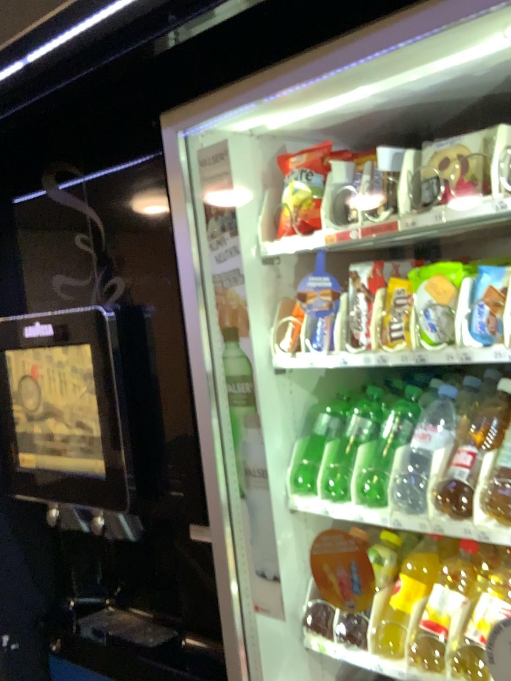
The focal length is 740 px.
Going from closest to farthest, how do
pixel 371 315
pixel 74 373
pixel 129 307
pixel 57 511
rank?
pixel 371 315, pixel 129 307, pixel 74 373, pixel 57 511

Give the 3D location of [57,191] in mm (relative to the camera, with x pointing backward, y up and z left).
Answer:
(-1581, 315, 416)

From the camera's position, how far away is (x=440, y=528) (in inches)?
46.3

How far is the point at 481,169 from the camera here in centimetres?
108

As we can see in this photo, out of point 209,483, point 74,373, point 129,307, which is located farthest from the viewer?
point 74,373

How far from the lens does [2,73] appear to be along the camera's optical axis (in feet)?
3.70

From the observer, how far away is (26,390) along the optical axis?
1710mm

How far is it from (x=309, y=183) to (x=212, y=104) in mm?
250

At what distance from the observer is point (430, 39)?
37.7 inches

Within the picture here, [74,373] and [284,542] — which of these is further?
[74,373]

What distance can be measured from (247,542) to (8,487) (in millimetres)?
748

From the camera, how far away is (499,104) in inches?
52.2

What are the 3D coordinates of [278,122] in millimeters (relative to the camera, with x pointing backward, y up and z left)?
(-1216, 356, -37)

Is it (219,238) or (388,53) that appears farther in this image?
(219,238)

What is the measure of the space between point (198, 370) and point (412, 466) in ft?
1.32

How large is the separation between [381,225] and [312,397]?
0.41 metres

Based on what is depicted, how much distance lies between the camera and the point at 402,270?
1341 mm

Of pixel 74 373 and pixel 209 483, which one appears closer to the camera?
pixel 209 483

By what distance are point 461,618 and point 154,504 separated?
62 centimetres

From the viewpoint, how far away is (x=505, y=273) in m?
1.10

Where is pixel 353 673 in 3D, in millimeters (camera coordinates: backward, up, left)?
(-1451, -660, -195)

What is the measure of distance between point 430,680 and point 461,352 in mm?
559

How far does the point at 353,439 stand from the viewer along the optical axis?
136 centimetres
